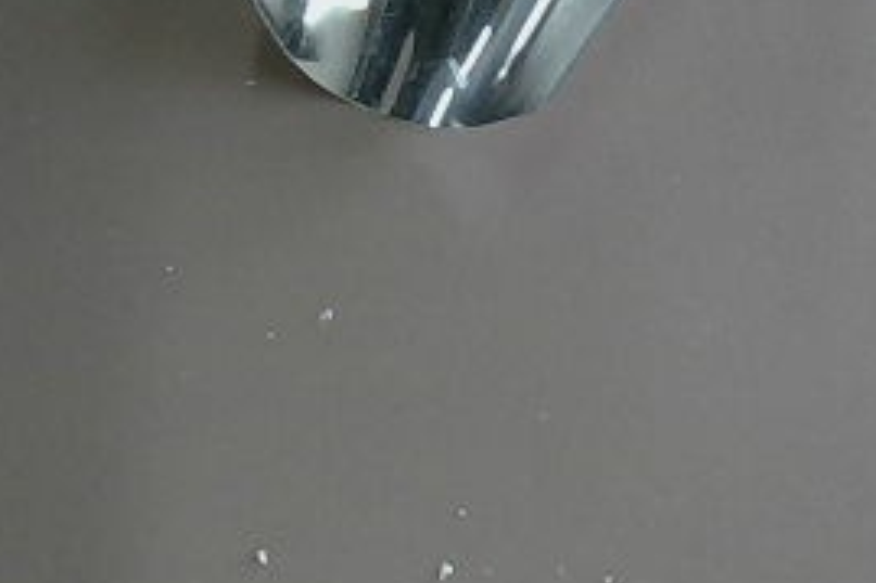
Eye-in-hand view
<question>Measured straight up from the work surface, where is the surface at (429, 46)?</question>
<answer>18 millimetres</answer>
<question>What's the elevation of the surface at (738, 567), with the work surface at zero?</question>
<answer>0 millimetres</answer>
